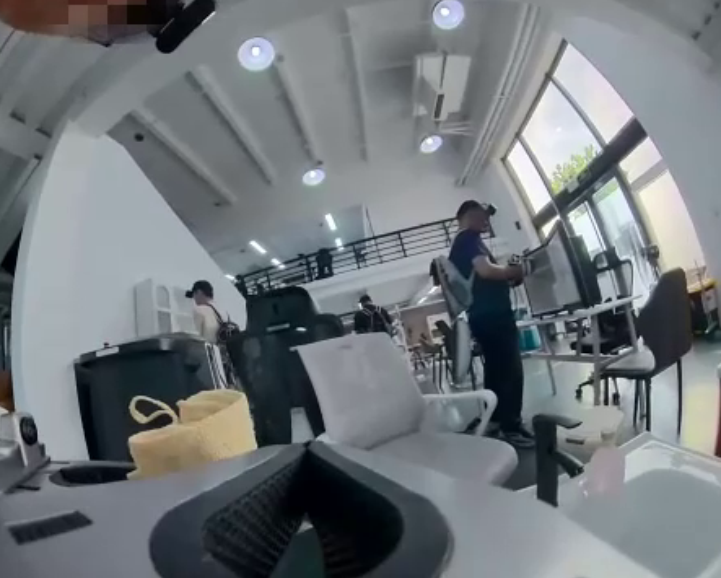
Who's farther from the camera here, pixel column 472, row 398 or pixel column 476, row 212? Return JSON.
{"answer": "pixel column 476, row 212"}
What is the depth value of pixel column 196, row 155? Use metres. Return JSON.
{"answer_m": 4.6}
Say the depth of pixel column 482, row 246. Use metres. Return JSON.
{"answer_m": 1.5}
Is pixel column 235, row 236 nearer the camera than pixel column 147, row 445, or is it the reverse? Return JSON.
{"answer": "pixel column 147, row 445"}
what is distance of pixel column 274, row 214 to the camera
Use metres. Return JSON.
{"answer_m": 6.5}
